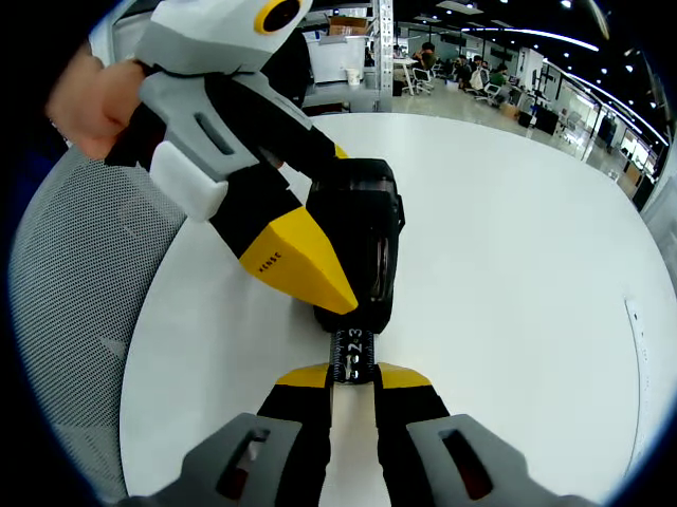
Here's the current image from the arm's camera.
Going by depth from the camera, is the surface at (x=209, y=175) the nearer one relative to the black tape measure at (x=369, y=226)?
yep
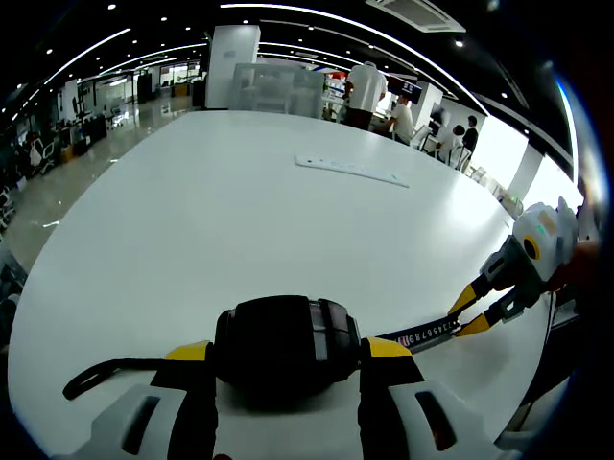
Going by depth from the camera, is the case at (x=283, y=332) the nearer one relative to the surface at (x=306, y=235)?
yep
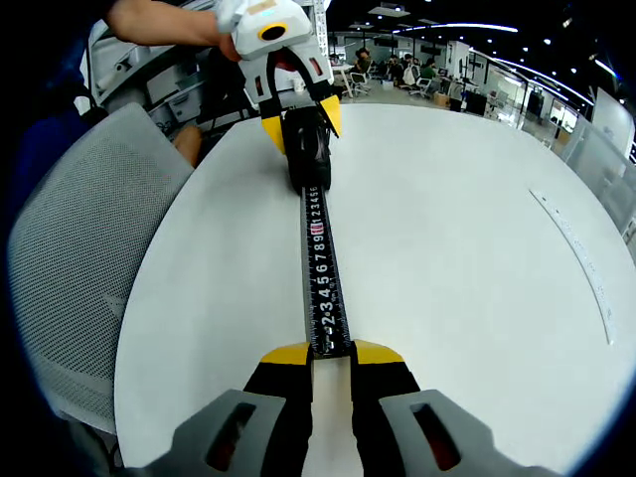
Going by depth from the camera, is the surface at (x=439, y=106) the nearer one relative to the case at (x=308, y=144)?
nope
